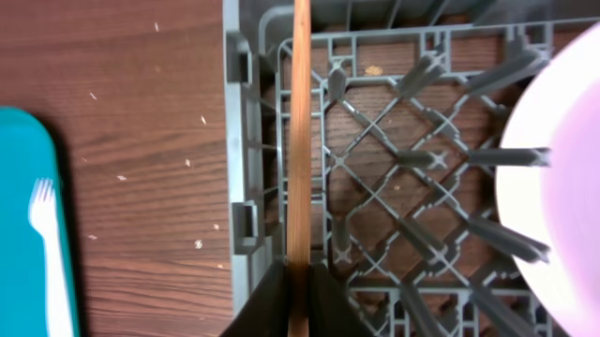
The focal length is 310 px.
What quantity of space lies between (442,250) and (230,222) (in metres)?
0.135

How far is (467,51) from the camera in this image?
0.776 ft

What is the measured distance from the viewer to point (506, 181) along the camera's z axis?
0.651ft

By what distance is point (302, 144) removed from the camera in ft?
0.322

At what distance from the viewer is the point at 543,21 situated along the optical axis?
0.217 meters

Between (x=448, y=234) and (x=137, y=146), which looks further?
(x=137, y=146)

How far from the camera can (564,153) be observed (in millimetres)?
172

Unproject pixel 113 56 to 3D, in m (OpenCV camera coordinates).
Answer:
(-0.175, -0.106, 0.288)

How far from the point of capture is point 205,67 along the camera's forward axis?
27.5cm

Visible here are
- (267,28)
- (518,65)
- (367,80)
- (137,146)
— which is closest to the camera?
(518,65)

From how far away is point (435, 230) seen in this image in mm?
247

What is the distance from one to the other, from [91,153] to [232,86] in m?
0.209

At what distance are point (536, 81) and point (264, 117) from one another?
0.182m

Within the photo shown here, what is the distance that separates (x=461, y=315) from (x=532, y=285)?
0.070 meters

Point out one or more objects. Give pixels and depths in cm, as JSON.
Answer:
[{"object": "rack", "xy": [246, 140], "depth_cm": 17.5}, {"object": "wooden stick", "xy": [300, 140], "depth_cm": 9.8}]

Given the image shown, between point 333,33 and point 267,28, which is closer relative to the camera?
point 267,28

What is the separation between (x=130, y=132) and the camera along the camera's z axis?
287 mm

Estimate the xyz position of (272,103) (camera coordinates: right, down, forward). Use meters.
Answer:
(-0.021, -0.053, 0.251)
